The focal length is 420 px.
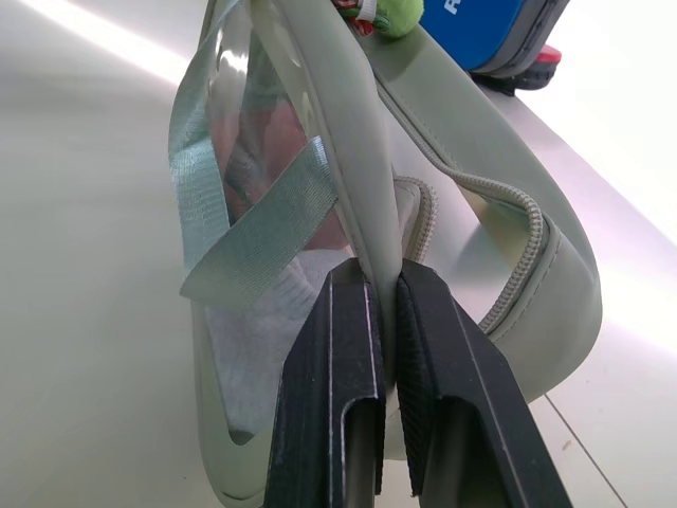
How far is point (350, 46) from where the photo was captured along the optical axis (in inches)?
4.03

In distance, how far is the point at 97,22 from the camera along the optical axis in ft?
1.271

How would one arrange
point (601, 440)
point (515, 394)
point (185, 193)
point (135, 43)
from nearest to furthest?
point (515, 394) < point (185, 193) < point (601, 440) < point (135, 43)

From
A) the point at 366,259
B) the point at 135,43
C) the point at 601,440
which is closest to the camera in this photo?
the point at 366,259

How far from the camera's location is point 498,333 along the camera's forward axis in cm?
9.1

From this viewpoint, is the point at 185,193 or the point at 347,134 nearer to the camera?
the point at 347,134

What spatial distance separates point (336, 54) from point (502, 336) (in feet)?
0.248

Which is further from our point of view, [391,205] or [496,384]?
[391,205]

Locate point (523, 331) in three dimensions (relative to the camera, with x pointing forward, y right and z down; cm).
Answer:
(9.3, 4.2, 1.8)

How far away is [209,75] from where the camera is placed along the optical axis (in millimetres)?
190

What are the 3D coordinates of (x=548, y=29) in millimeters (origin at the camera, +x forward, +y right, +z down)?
(499, 259, -272)

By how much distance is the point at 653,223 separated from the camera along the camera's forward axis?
1.843ft

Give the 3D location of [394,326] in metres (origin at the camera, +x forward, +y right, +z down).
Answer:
(0.079, 0.011, 0.014)

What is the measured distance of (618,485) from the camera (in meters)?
0.256

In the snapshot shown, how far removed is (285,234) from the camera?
0.122 m

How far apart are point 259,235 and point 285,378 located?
0.069 m

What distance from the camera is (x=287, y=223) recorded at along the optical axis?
0.120 metres

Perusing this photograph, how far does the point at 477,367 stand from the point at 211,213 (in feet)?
0.399

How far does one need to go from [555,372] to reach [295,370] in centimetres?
7.3

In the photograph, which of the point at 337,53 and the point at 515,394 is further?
the point at 337,53

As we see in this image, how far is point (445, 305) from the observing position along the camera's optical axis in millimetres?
73

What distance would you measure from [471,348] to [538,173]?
73 millimetres

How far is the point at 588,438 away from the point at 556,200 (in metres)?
0.237
